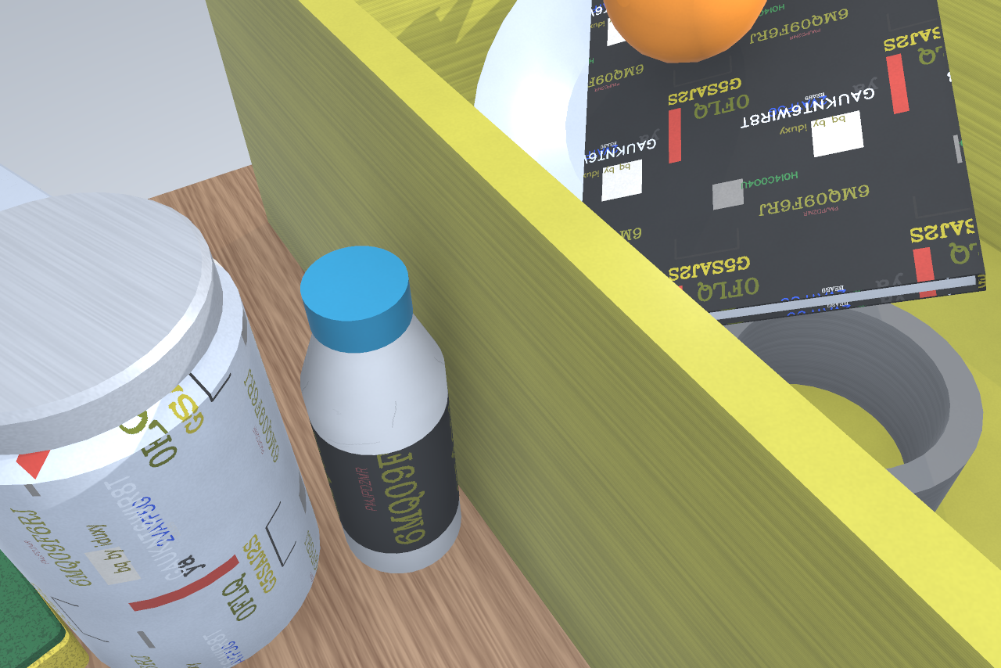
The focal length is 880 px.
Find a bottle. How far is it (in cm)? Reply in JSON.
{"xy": [379, 411], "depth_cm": 25.5}
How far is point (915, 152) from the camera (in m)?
0.28
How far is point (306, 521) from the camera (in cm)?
30.4
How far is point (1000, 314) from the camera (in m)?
0.40
